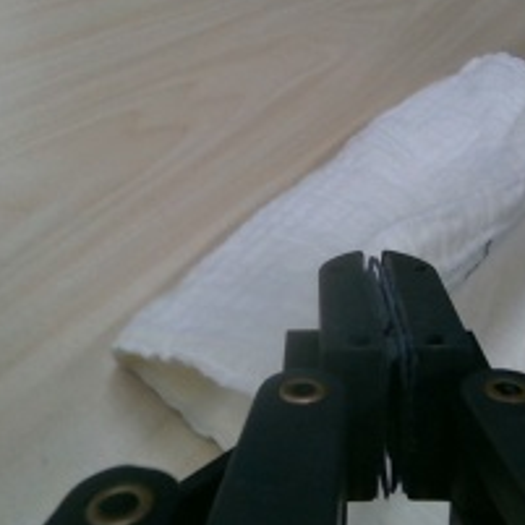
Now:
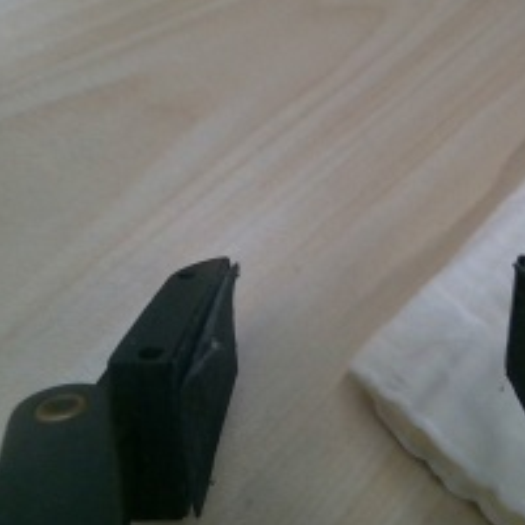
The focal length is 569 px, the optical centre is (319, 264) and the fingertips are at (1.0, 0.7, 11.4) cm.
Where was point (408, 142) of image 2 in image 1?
[197, 213]
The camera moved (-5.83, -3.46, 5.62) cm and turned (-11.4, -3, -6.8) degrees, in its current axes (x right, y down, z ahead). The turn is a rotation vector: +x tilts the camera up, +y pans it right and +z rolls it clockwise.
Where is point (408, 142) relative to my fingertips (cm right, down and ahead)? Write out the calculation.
In image 1: (197, 213)
Lens distortion: small
Without the rotation = (197, 213) rotated by (11.4, 3, 6.8) degrees = (237, 84)
Shift in x = 237 - 408 = -171 px
Pixels from centre = 237 - 319 = -82 px
Depth = (focal length * move right - pixels from centre * move ahead) / shift = (569 * (-5.83) - (-82) * 5.62) / (-171) = (-3317.27 - (-460.84)) / (-171) = -2856.43 / (-171) = 16.7 cm
Right of the camera = (x - centre x) * depth / focal length = (408 - 319) * 16.7 / 569 = 2.6 cm
Down from the camera = (y - centre y) * depth / focal length = (142 - 264) * 16.7 / 569 = -3.6 cm
Offset = (right, down, depth) - fingertips = (2.6, -3.6, 16.7) - (1.0, 0.7, 11.4) = (1.6, -4.3, 5.3) cm
If I closed now, would that point be between the fingertips? no
